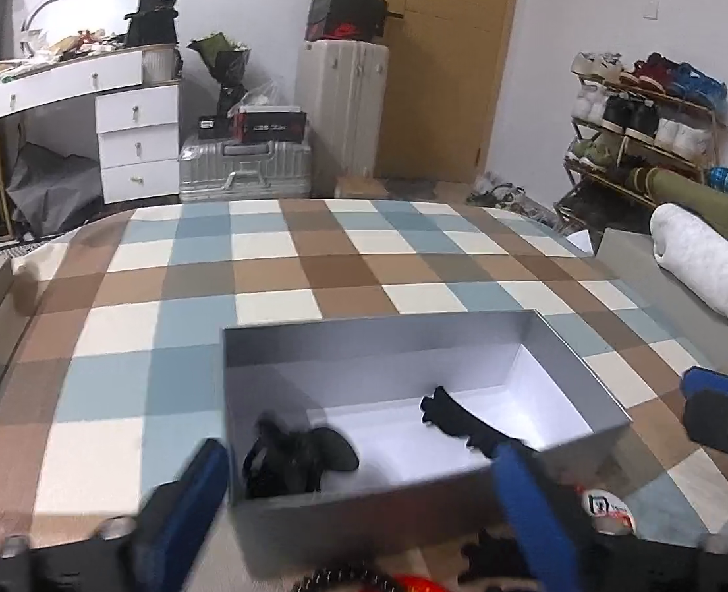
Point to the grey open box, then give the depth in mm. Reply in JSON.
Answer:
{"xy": [364, 510], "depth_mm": 124}

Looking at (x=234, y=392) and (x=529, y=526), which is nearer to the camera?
(x=529, y=526)

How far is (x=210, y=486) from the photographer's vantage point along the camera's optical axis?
8.7cm

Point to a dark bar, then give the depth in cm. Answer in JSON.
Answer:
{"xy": [462, 424], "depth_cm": 22.0}

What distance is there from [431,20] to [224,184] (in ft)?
4.97

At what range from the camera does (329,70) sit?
1429 mm

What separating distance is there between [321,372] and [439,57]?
2.31 m

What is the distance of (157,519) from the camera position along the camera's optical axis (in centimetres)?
6.6

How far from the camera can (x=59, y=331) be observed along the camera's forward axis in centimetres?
25.5

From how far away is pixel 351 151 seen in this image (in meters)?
1.65

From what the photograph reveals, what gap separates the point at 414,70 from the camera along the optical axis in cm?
200.1

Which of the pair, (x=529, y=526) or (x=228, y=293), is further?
(x=228, y=293)

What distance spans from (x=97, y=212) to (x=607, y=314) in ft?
5.90

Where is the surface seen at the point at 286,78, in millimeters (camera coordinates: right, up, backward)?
(-379, 1087, -1789)

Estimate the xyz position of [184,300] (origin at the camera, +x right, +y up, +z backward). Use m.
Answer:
(-0.147, -0.002, -0.311)

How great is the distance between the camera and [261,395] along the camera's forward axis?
205 mm

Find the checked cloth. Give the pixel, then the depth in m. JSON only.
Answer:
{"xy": [258, 266], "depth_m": 0.374}

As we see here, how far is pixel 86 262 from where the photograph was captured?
348mm

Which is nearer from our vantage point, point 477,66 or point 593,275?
point 593,275

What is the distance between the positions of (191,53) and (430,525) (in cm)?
205.1
